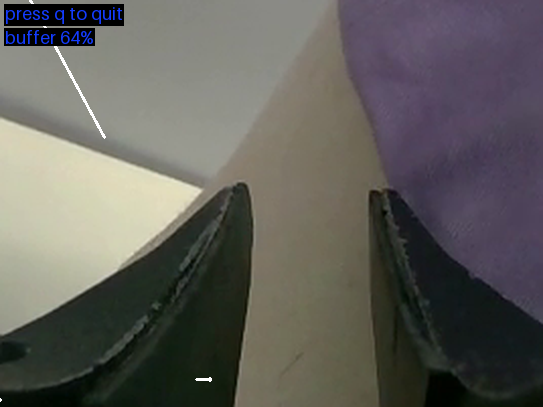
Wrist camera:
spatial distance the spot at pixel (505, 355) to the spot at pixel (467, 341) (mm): 5
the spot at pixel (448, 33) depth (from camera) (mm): 144
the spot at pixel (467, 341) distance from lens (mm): 78
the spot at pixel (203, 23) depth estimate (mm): 479
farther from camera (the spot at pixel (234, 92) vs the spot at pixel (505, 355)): spot at pixel (234, 92)
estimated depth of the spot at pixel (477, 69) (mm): 140
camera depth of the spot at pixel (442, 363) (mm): 72
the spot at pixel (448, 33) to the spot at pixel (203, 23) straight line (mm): 351
